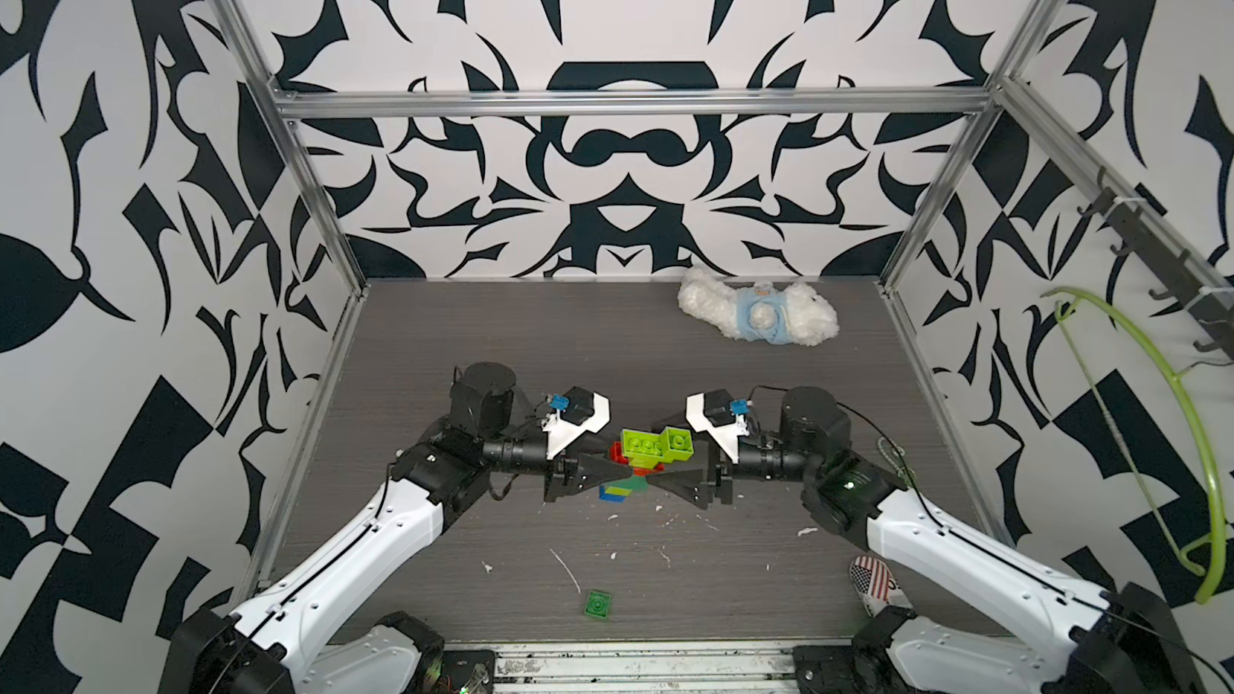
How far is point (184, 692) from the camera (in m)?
0.403
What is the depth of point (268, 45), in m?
0.885
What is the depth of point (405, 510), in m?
0.526
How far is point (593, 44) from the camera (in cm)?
88.8
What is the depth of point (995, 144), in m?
0.983
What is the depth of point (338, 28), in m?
0.862
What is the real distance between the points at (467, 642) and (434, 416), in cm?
38.6
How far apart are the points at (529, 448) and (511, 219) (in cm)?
64.2
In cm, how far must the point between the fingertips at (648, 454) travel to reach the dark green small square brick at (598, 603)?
26.6
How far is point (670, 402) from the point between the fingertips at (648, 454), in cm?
10.2
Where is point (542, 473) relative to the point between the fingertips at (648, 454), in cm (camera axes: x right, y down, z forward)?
-12.6, 1.2, -4.4
